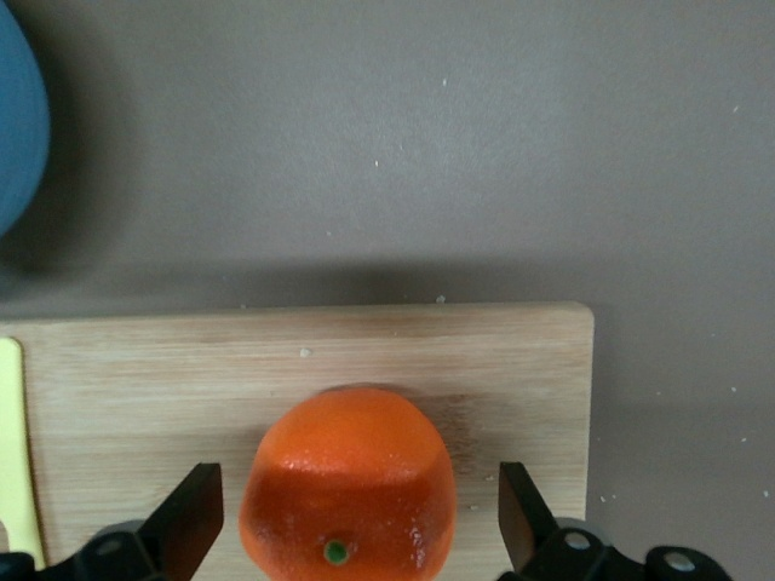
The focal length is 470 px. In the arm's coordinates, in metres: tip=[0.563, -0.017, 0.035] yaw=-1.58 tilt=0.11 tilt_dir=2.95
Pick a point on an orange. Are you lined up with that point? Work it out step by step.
Orange: at (351, 499)
Spot straight below the gripper: (361, 473)
Gap right in the picture ≈ -0.001 m
Gap up in the picture ≈ 0.007 m (as if seen from straight overhead; perspective puts the point's pixel below the landing spot)
Picture right, in the arm's axes = (cos(yaw), sin(yaw)) = (cos(-1.58), sin(-1.58)) = (-0.009, -1.000)
Picture up, in the arm's axes = (-sin(yaw), cos(yaw)) = (1.000, -0.009)
Move = gap right · picture right + gap up · picture up = -0.001 · (-0.009, -1.000) + 0.007 · (1.000, -0.009) = (0.007, 0.001) m
Goal = tip + move = (0.563, -0.017) + (0.007, 0.001) = (0.570, -0.016) m
Distance to move = √(0.007² + 0.001²) = 0.007 m
Lined up (within 0.02 m)? 0.007 < 0.02, so yes
